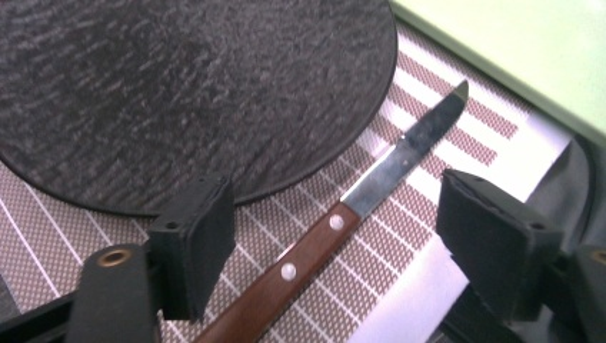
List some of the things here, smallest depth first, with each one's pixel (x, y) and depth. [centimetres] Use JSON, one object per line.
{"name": "knife with wooden handle", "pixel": [269, 295], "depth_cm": 11.9}
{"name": "woven striped placemat", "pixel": [45, 242], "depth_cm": 13.3}
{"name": "round black plate", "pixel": [116, 106], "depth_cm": 15.0}
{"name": "light green cutting board", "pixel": [550, 53], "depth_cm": 18.0}

